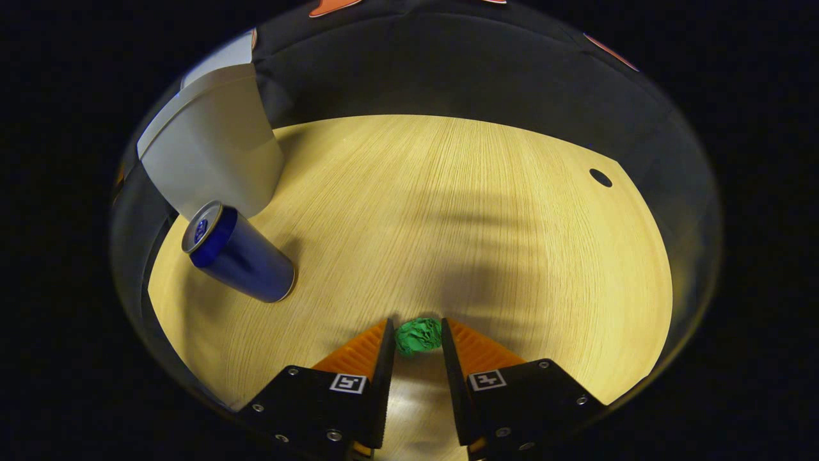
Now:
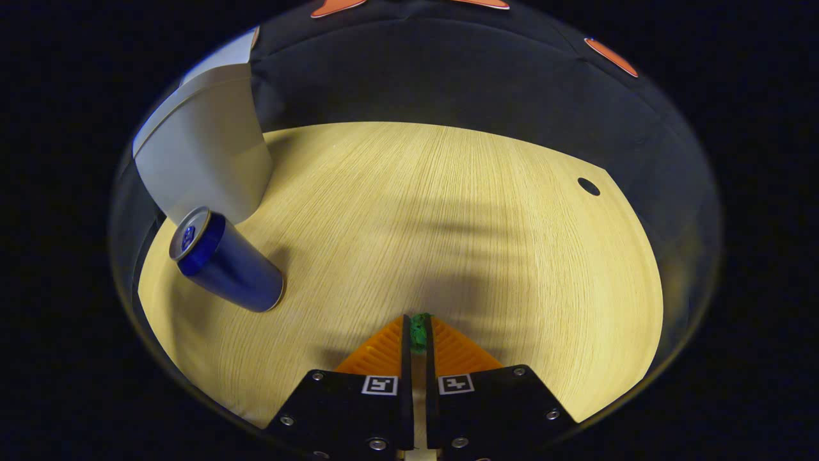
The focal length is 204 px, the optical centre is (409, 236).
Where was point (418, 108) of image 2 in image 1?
[428, 101]
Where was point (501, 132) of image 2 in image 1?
[509, 122]
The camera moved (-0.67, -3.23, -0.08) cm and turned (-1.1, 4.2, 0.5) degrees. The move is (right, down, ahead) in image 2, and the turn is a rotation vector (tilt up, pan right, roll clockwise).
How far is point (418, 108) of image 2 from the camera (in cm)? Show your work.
Same point in image 1: (428, 101)
Lens distortion: too large to triangulate
Estimated depth ~ 30.0 cm
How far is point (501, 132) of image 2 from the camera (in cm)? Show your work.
Same point in image 1: (509, 122)
Lens distortion: too large to triangulate
Estimated depth ~ 29.9 cm
